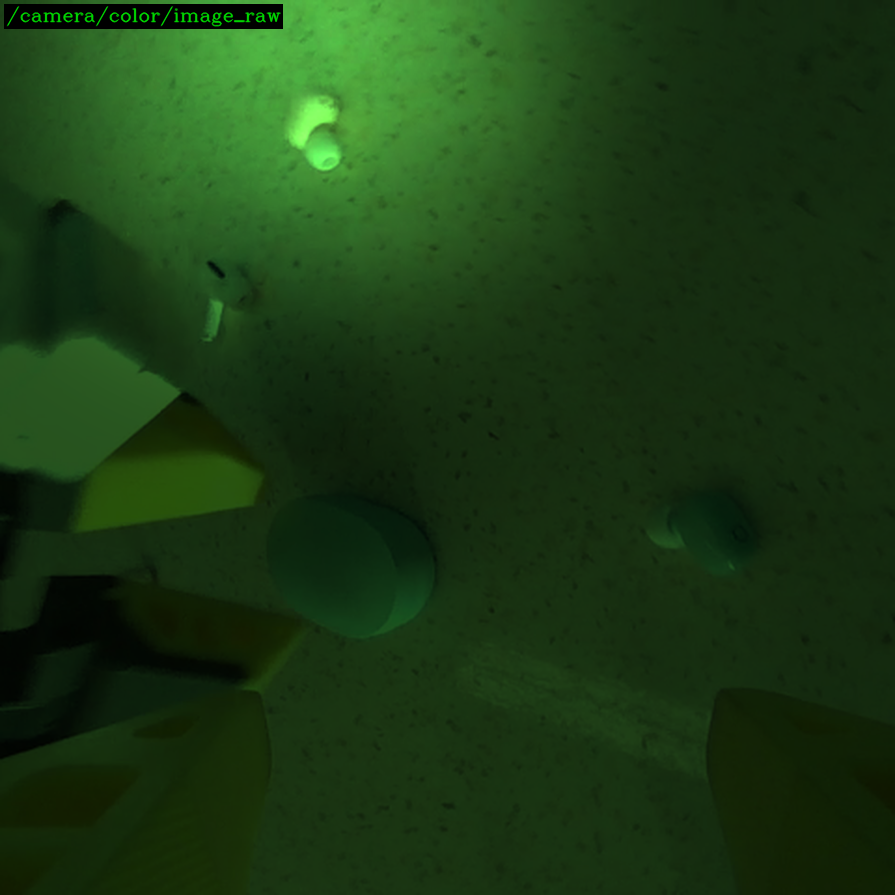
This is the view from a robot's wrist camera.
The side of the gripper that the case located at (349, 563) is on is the left.
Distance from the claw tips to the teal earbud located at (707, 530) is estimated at 10.1 cm.
